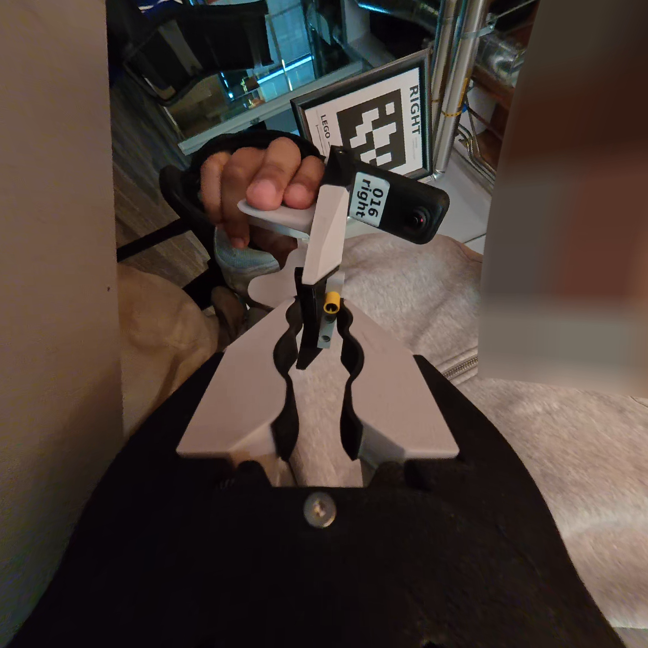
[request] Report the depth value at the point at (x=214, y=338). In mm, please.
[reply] I'd estimate 260 mm.
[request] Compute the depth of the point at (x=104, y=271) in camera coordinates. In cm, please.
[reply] Roughly 12.2 cm.
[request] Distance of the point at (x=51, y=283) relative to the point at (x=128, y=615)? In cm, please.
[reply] The distance is about 10.4 cm.
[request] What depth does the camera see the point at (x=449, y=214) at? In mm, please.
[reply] 2806 mm.
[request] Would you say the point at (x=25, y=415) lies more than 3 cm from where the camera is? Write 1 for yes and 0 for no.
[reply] 1
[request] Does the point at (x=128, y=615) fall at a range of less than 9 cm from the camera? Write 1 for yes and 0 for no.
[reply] 1
